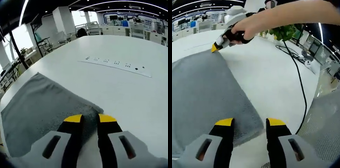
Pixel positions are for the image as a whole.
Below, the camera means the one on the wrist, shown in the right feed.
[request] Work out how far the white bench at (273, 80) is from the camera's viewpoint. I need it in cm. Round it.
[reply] 25
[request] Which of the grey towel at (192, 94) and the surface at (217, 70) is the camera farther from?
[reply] surface at (217, 70)
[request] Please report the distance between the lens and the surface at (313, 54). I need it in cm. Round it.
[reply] 437
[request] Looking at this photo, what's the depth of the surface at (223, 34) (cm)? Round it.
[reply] 18
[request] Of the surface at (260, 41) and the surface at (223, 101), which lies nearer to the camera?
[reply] surface at (223, 101)
